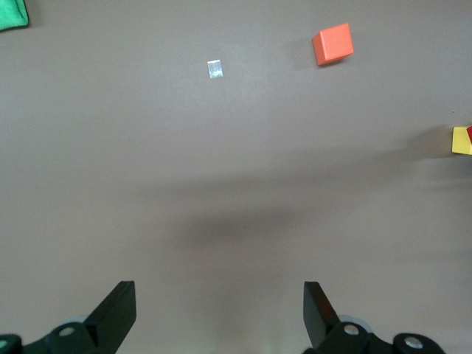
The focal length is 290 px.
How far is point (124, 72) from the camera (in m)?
0.53
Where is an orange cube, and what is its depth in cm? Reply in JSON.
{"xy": [333, 40], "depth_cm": 47.7}
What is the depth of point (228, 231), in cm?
59.4
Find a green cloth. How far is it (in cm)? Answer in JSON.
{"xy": [13, 15], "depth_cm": 49.5}
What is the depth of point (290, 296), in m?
0.63
